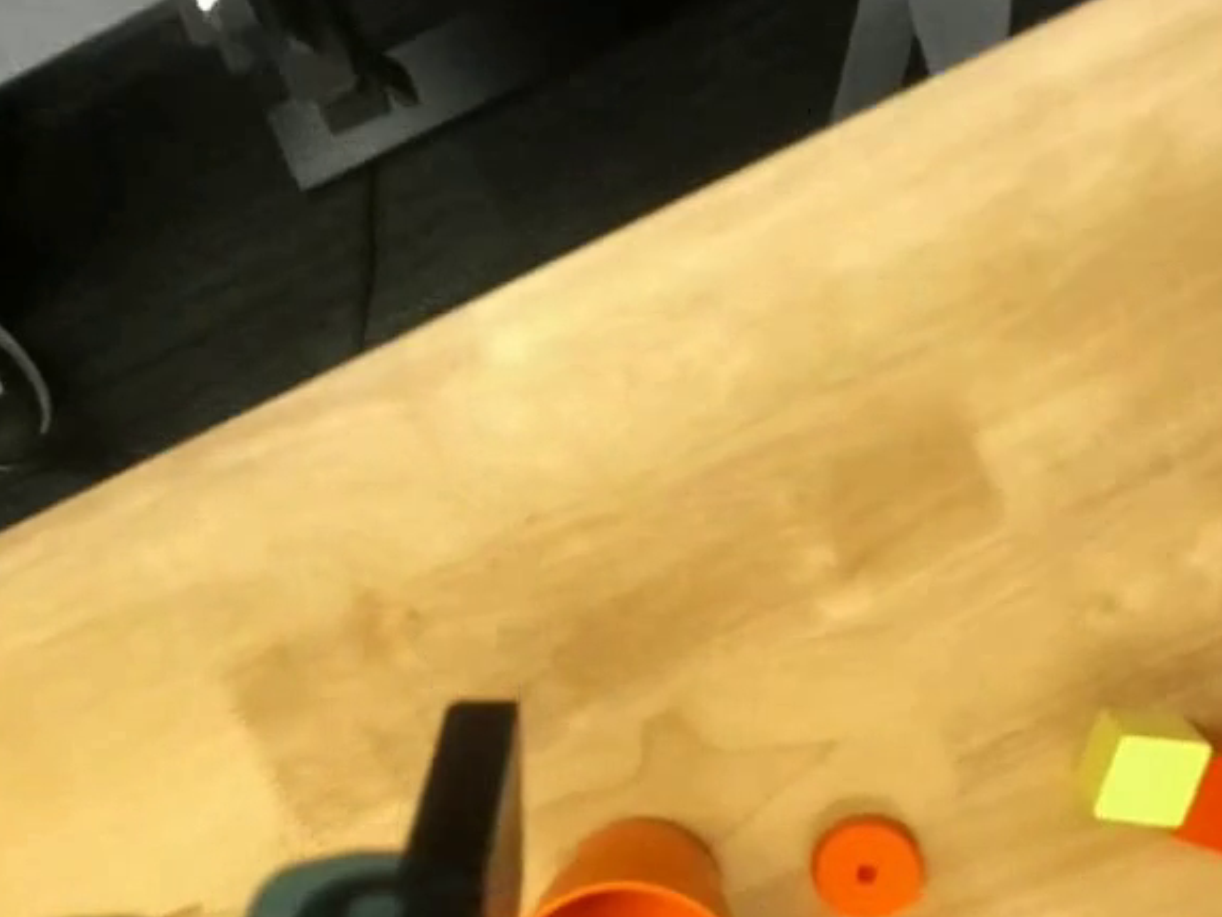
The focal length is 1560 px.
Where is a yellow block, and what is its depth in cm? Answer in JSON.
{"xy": [1144, 758], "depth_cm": 49.4}
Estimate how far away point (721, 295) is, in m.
0.506
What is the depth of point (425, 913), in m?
0.115
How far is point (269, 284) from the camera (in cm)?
126.5
